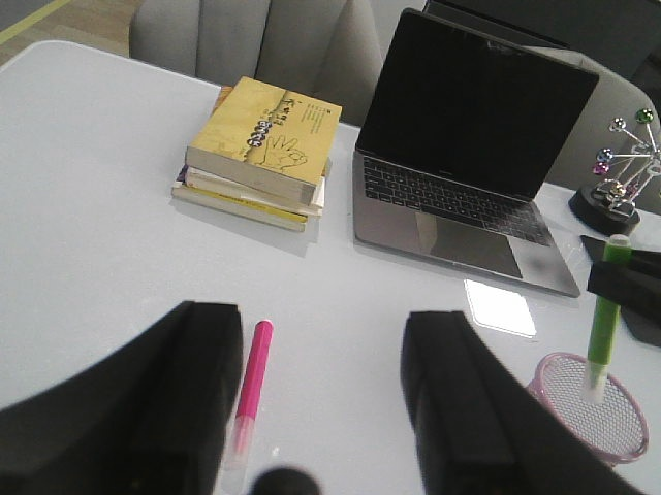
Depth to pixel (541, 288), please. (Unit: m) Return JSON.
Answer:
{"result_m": 0.641}
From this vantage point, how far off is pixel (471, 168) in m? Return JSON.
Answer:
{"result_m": 0.777}
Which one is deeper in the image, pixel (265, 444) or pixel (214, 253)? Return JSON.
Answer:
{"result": "pixel (214, 253)"}
